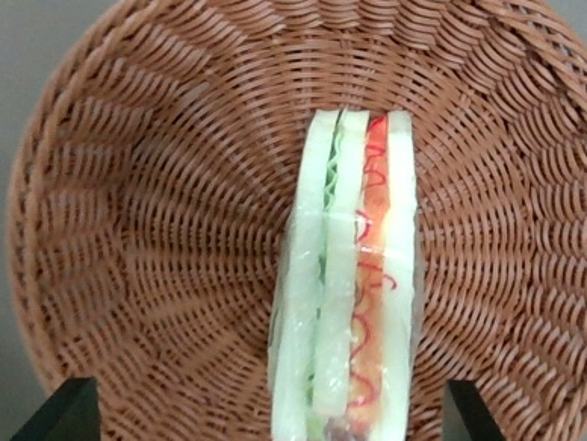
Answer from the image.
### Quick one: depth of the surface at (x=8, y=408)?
~35.2 centimeters

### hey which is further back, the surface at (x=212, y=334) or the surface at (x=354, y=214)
The surface at (x=212, y=334)

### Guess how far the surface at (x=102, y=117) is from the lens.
~27.6 centimeters

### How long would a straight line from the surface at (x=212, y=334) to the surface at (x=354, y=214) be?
~12.2 centimeters

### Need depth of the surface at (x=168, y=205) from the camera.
~30.8 centimeters

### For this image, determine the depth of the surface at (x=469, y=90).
~28.7 centimeters

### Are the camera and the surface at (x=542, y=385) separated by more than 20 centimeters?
Yep

